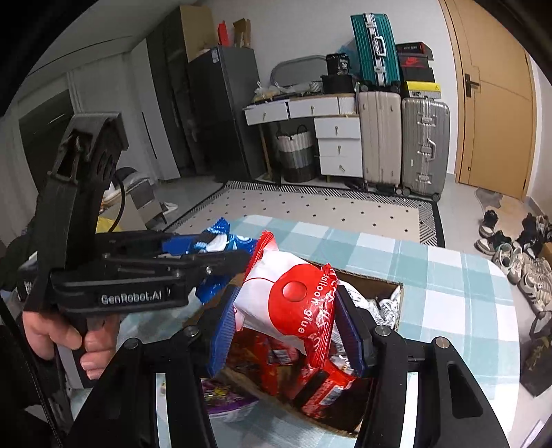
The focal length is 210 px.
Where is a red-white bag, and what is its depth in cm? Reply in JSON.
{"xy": [284, 299], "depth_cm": 10.9}
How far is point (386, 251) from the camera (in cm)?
42.1
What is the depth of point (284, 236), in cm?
53.4
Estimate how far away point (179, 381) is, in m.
0.049
